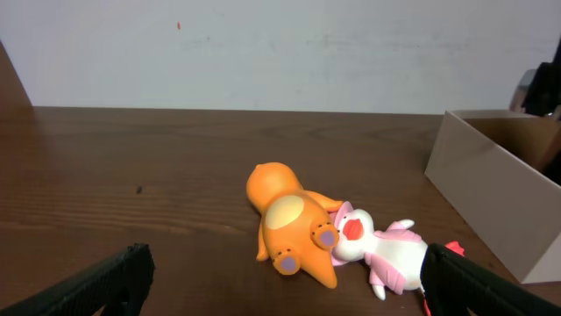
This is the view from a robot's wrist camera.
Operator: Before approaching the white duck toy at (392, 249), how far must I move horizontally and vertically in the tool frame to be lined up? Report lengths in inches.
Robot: 3.9 in to the right / 4.5 in down.
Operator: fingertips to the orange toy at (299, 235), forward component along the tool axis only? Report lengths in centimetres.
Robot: 12.0 cm.
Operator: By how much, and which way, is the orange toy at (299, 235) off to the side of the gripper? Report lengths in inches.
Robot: 0.6 in to the right.
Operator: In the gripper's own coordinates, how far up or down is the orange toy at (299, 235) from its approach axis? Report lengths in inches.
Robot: 3.8 in down.
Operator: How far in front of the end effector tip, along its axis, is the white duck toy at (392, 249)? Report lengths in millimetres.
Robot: 124 mm.
